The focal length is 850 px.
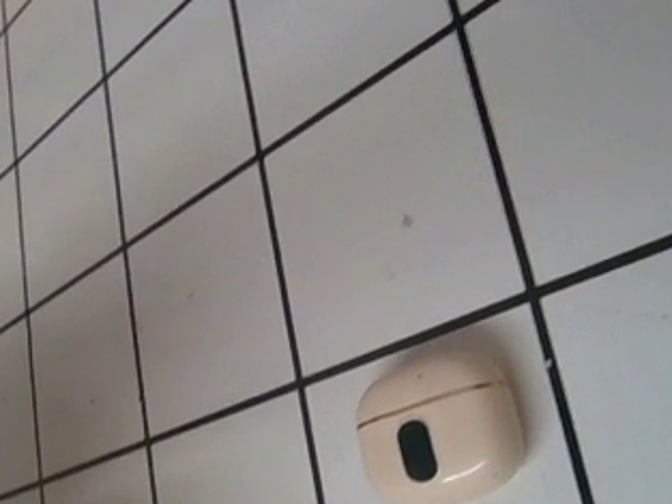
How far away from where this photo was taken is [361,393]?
30.7 cm

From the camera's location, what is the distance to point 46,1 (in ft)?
1.694

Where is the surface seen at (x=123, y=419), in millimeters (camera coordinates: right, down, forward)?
(-103, 81, 398)

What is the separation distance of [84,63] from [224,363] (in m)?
0.215

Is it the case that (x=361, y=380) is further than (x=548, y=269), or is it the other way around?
(x=361, y=380)

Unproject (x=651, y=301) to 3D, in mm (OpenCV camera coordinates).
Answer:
(86, 14, 247)

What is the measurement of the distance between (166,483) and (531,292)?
0.626 feet

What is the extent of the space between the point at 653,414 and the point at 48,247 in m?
0.342

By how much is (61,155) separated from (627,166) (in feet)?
1.062

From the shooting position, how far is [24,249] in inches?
19.25

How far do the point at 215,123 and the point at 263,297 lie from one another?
0.089 m

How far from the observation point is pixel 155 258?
1.315 ft

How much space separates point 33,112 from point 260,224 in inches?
8.92

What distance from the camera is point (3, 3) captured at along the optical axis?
0.556 m

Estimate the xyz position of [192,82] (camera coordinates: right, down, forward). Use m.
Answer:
(-0.068, -0.079, 0.403)

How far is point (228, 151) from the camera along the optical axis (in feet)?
1.240

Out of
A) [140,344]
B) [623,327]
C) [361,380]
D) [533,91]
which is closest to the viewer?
[623,327]

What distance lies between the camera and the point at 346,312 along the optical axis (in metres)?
0.318

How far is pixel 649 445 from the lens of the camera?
0.240m

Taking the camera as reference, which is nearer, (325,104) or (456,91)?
(456,91)

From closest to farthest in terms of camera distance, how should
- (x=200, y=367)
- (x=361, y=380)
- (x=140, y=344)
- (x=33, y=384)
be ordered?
1. (x=361, y=380)
2. (x=200, y=367)
3. (x=140, y=344)
4. (x=33, y=384)

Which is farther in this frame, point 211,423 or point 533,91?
point 211,423

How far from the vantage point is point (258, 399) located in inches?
13.41
